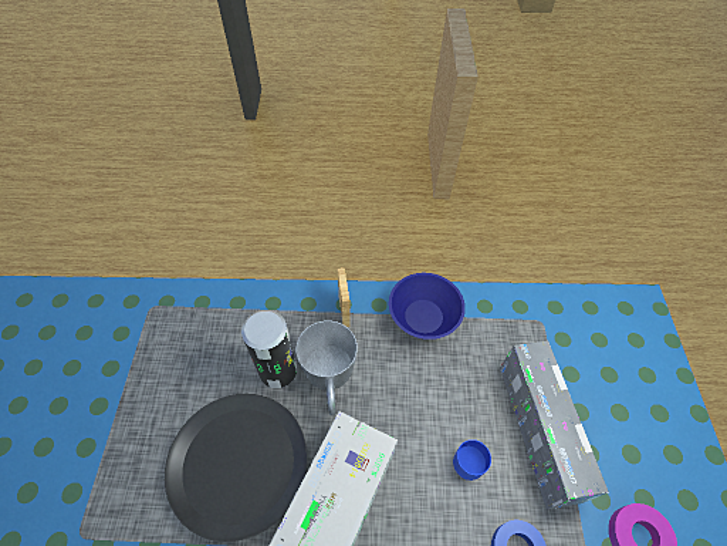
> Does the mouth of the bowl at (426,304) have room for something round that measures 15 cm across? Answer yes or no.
No.
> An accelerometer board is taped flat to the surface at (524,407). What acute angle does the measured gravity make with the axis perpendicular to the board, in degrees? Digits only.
90
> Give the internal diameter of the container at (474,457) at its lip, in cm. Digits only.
4
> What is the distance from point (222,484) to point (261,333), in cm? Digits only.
20
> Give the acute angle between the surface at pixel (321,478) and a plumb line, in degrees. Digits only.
90
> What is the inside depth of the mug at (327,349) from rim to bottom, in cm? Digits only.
6
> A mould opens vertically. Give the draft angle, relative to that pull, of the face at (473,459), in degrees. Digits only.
89
